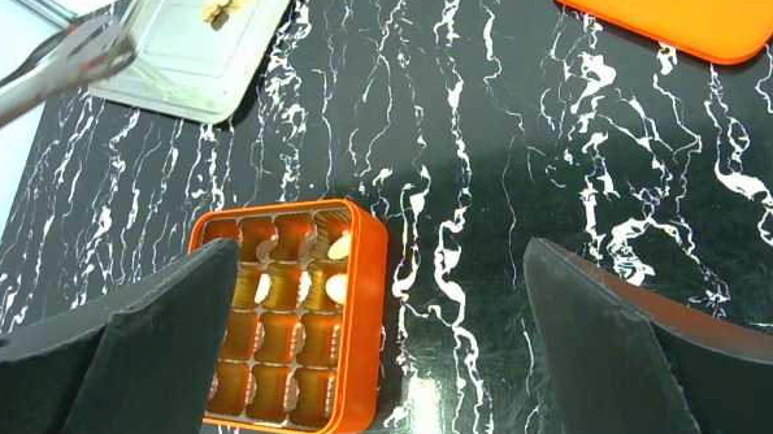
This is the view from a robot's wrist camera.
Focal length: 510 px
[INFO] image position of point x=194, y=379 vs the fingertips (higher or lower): lower
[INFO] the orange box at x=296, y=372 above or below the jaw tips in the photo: below
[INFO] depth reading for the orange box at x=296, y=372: 17 inches
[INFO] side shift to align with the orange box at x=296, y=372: 3 inches to the left
